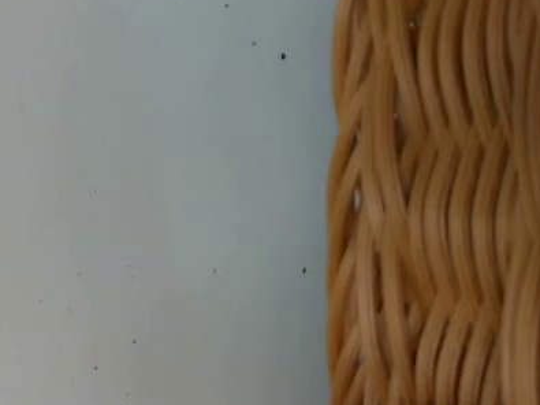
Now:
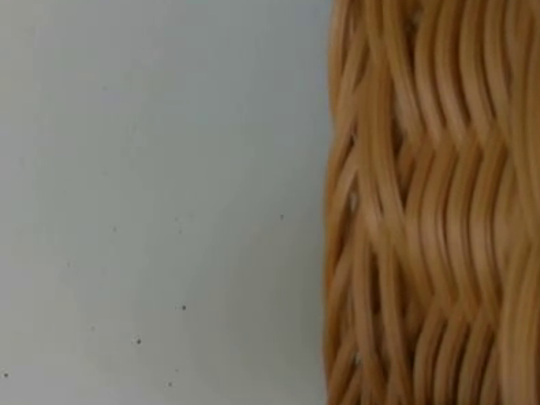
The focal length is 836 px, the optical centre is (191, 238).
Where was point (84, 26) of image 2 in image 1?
[72, 109]
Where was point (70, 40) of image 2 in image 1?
[60, 119]
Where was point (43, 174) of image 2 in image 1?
[34, 225]
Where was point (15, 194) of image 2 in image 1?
[11, 241]
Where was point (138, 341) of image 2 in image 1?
[107, 373]
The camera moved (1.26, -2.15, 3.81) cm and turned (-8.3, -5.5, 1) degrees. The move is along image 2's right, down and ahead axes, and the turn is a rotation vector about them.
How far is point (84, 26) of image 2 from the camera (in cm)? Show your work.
Same point in image 1: (72, 109)
Lens distortion: small
Corrected for the turn = (72, 109) rotated by (8.3, 5.5, -1) degrees = (147, -16)
Disparity in x = 147 - 84 = 63 px
Pixels from centre = 147 - 191 = -44 px
Depth = (focal length * move right - pixels from centre * move ahead) / disparity = (836 * 1.26 - (-44) * 3.81) / 63 = (1053.36 - (-167.64)) / 63 = 1221 / 63 = 19.4 cm
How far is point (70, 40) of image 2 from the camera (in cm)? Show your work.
Same point in image 1: (60, 119)
Lens distortion: small
Corrected for the turn = (60, 119) rotated by (8.3, 5.5, -1) degrees = (135, -4)
Disparity in x = 135 - 70 = 65 px
Pixels from centre = 135 - 191 = -56 px
Depth = (focal length * move right - pixels from centre * move ahead) / disparity = (836 * 1.26 - (-56) * 3.81) / 65 = (1053.36 - (-213.36)) / 65 = 1266.72 / 65 = 19.5 cm
